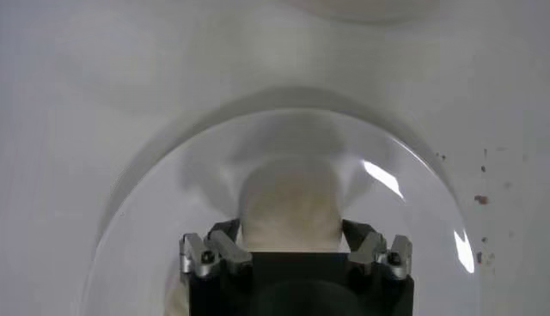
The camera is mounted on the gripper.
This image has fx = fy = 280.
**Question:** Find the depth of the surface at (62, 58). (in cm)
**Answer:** 22 centimeters or so.

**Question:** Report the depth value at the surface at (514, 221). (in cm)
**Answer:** About 27 centimeters from the camera.

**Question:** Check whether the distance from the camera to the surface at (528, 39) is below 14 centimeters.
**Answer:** no

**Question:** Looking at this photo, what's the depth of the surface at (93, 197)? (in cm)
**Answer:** The surface at (93, 197) sits about 22 centimeters away.

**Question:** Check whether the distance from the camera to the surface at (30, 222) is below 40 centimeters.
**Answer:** yes

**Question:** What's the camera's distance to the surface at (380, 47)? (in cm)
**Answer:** 25 centimeters.

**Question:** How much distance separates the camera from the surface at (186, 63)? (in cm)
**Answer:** 23 centimeters, roughly.

